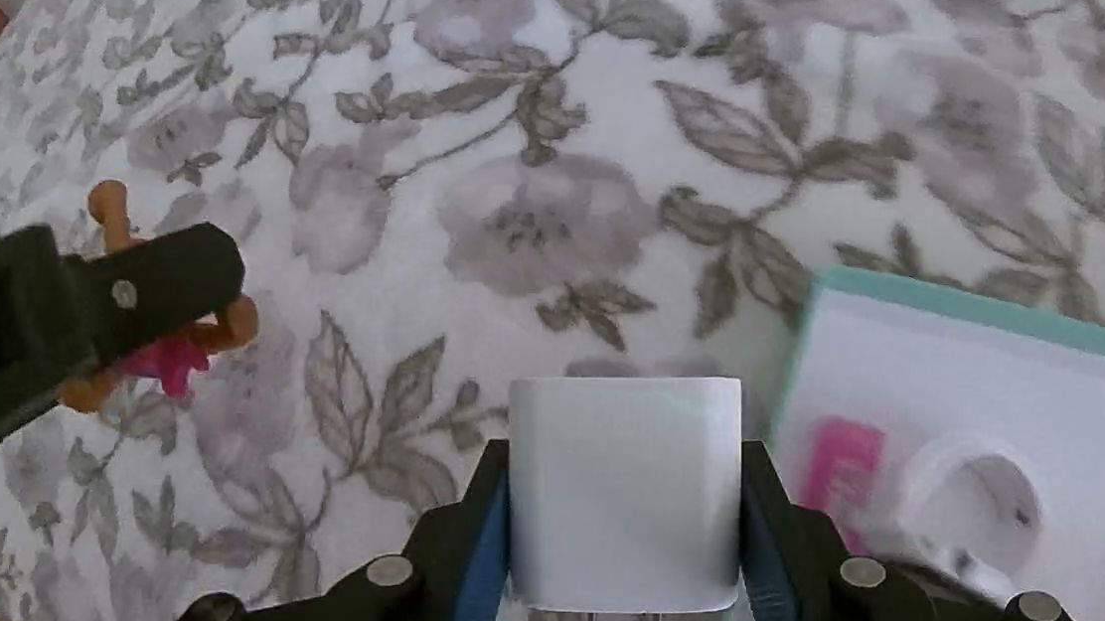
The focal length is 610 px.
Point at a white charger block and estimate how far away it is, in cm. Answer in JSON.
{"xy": [620, 467], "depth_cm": 10.1}
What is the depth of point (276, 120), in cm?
24.6
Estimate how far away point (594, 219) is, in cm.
21.0
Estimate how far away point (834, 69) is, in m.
0.217
